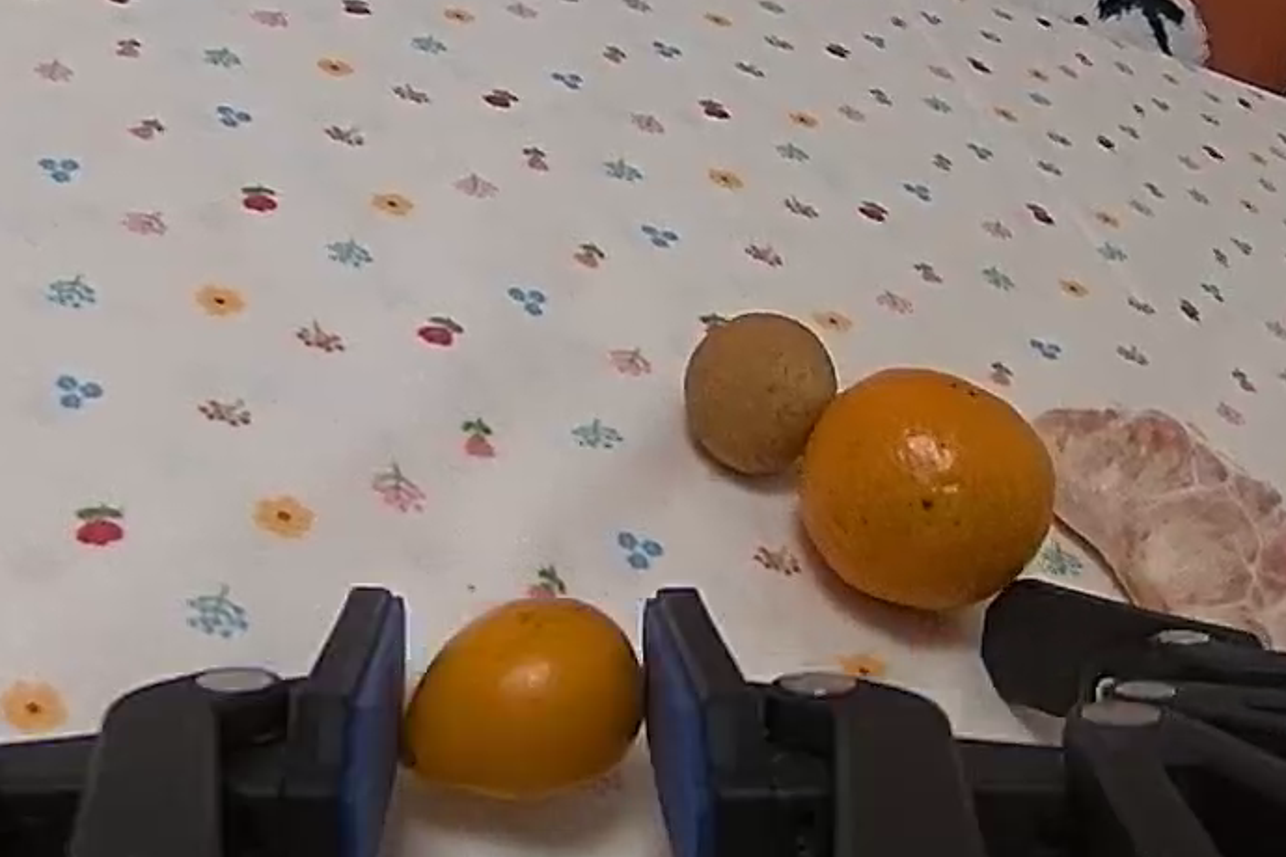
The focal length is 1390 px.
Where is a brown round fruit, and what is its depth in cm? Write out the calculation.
Location: (757, 380)
Edge pixels: (714, 460), (796, 320)
Size in the image = √((796 - 714)² + (460 - 320)²) = 162 px
Actual size ≈ 2.7 cm
Distance = focal length × actual size / size in the image = 1390 × 2.7 / 162 = 23.2 cm
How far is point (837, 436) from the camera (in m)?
0.21
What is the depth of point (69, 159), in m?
0.25
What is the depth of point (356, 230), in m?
0.26
